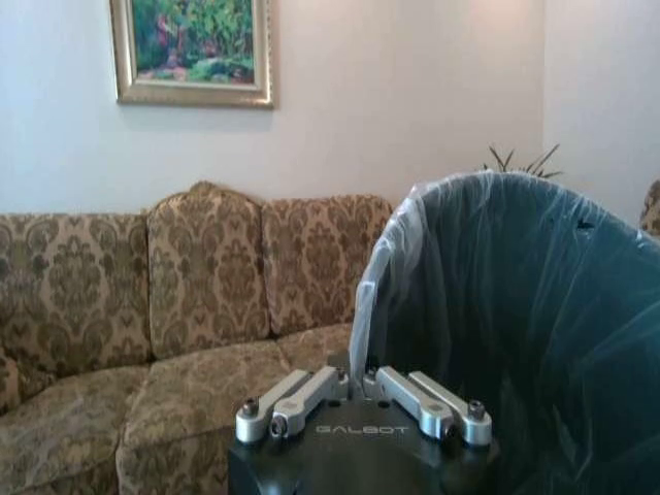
How far from the camera would you say pixel [405, 155] is?
Answer:
about 2.24 metres
How far from the camera would you say pixel [341, 222] is?
Answer:
about 1.78 metres
How far from the camera would you say pixel [193, 426] is?
Answer:
about 0.99 metres
How far from the camera would you say pixel [611, 121] is?
Answer:
about 2.26 metres
How far from the camera would you say pixel [216, 263] is?
Answer:
about 1.58 metres
